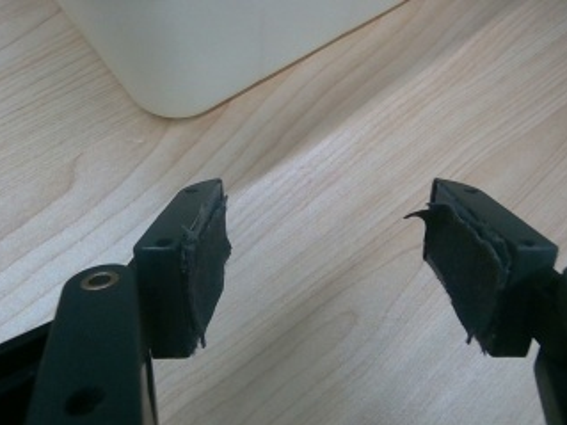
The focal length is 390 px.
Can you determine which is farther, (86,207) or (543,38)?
(543,38)

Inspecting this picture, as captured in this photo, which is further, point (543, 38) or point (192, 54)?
point (543, 38)

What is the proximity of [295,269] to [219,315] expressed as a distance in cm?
3.5

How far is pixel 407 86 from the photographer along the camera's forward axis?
203 mm

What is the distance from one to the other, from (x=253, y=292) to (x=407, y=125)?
0.371ft

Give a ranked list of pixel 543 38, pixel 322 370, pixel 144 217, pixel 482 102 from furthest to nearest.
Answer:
pixel 543 38, pixel 482 102, pixel 144 217, pixel 322 370

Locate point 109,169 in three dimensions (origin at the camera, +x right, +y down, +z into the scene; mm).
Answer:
(-78, -19, 176)

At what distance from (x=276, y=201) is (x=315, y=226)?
21 mm

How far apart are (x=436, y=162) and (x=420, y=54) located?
71 mm

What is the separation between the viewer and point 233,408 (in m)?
0.138

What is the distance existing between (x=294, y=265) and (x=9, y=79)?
168 mm

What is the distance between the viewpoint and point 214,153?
182 millimetres

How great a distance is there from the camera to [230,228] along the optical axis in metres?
0.167

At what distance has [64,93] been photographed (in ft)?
0.631

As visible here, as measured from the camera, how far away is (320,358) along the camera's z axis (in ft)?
0.480

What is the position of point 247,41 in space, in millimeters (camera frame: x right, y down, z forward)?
(-15, -73, 165)

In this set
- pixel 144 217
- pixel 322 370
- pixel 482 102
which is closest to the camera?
pixel 322 370

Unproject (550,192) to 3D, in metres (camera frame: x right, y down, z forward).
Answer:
(0.128, -0.009, 0.179)

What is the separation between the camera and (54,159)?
17.8 centimetres

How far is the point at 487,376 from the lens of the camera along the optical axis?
0.145m

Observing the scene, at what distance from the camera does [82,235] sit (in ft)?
0.536

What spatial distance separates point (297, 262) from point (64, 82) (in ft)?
0.480
